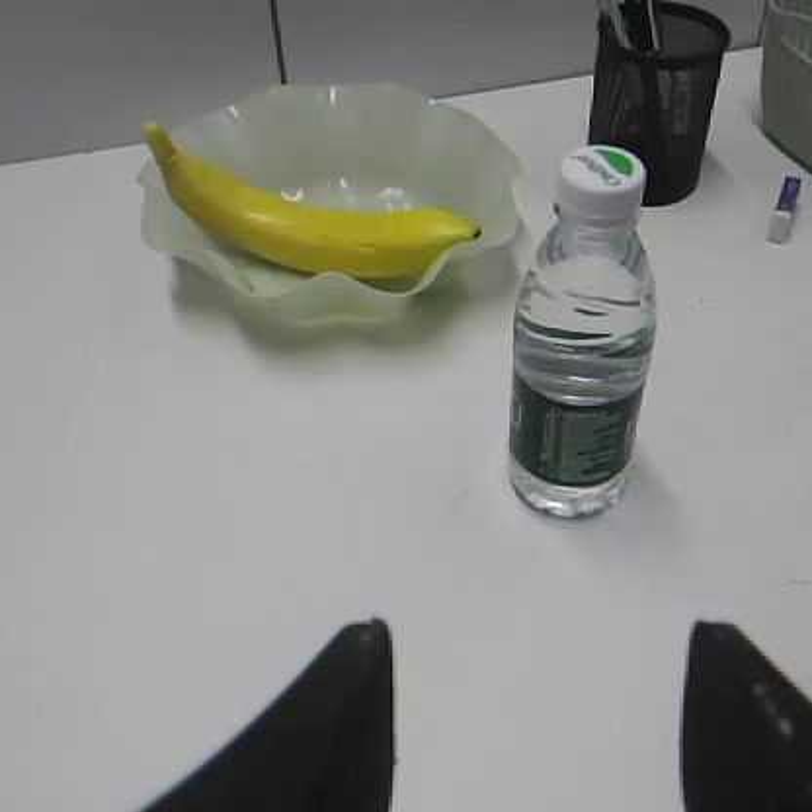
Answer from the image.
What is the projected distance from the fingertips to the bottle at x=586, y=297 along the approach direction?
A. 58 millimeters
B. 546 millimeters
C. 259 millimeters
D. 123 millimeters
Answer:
C
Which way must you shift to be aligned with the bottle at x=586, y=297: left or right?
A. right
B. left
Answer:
A
